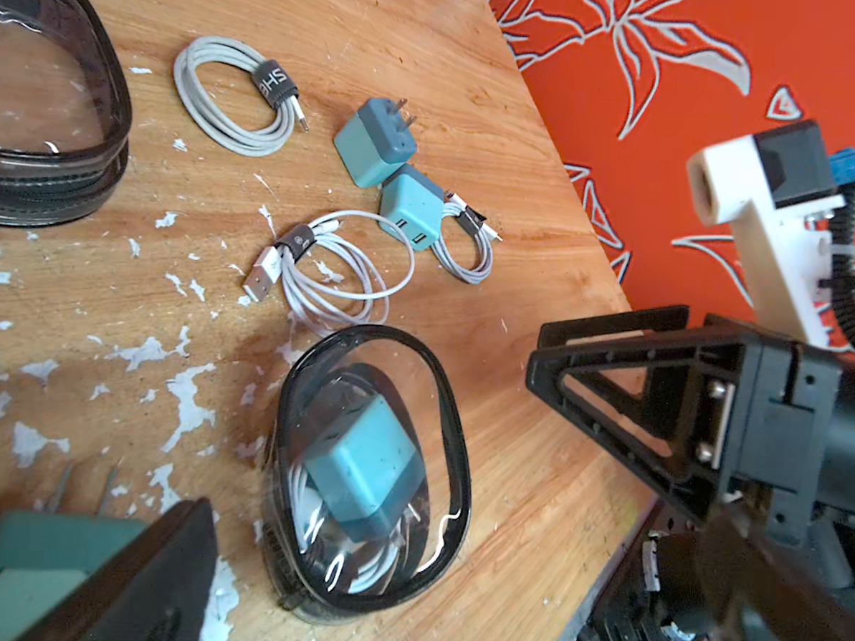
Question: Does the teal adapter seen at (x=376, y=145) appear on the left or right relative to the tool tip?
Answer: Should be left.

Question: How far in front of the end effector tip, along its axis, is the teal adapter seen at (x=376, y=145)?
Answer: Looks like 253 mm.

